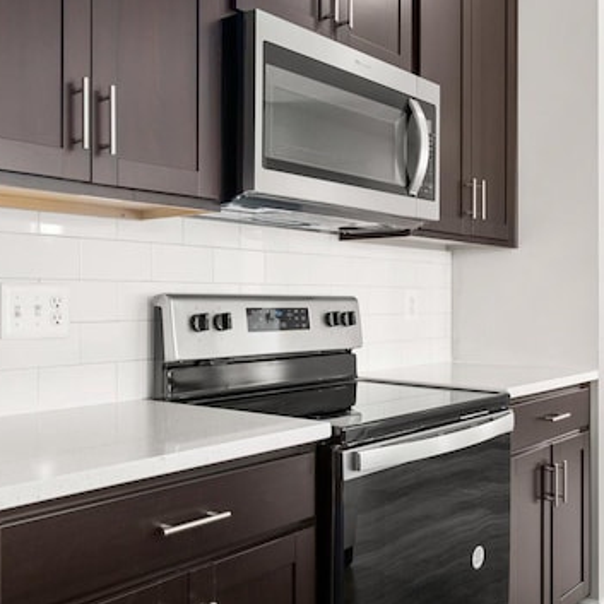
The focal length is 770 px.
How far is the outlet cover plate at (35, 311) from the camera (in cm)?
168.8
